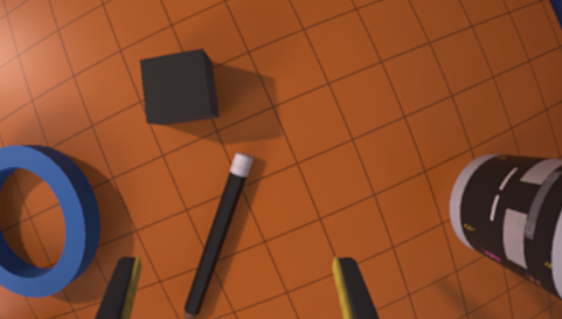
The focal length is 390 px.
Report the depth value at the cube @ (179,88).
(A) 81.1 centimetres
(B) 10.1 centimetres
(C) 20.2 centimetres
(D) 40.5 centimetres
C
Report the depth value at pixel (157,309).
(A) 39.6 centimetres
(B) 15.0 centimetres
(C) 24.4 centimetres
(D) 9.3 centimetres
C
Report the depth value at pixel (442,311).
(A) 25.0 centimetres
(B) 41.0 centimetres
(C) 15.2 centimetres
A
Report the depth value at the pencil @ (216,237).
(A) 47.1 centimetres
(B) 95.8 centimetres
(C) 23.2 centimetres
C
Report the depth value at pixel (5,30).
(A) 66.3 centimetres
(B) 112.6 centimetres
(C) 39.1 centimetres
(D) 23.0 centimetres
D
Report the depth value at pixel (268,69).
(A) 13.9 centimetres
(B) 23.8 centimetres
B
